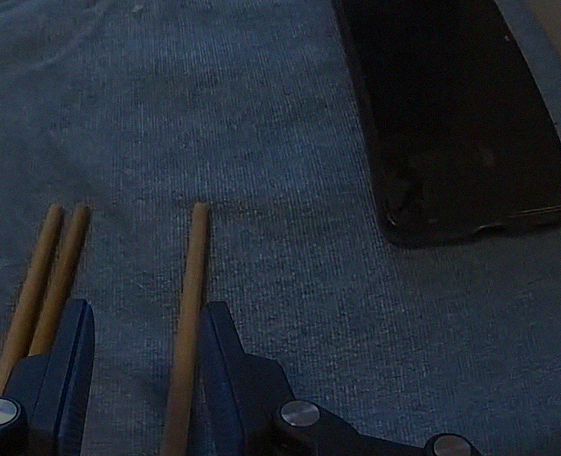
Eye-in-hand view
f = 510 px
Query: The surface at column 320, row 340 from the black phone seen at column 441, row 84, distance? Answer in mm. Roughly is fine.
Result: 107 mm
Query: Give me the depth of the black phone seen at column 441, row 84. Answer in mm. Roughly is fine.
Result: 189 mm
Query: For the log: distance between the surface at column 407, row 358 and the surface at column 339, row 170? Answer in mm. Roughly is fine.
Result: 71 mm
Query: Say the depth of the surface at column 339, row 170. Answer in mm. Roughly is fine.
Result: 183 mm
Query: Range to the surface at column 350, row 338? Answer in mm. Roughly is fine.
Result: 157 mm
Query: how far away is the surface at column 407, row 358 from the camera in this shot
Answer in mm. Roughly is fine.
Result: 153 mm
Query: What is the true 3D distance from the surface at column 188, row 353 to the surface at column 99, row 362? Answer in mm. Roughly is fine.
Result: 31 mm
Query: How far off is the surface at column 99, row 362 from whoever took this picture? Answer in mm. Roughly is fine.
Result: 156 mm
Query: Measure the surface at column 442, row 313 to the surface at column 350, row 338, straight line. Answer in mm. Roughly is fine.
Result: 31 mm
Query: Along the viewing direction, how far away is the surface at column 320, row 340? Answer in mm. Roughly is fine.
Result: 157 mm
